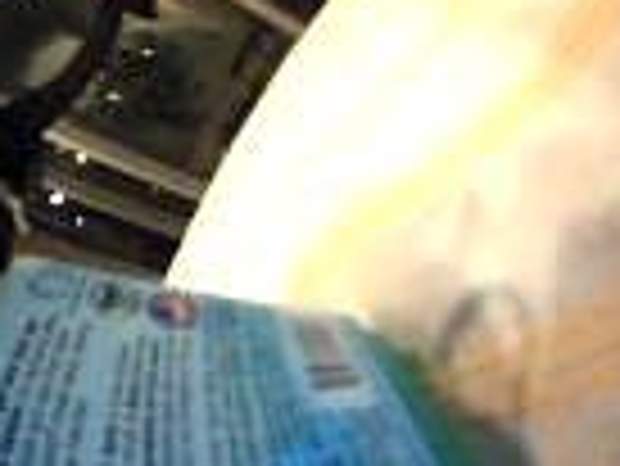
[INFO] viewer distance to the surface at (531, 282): 7.0 cm
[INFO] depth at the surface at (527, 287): 7.1 cm
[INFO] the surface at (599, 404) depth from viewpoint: 4.8 cm
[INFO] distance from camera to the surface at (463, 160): 9.8 cm
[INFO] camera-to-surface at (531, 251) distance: 7.2 cm
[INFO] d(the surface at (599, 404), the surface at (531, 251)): 3.8 cm
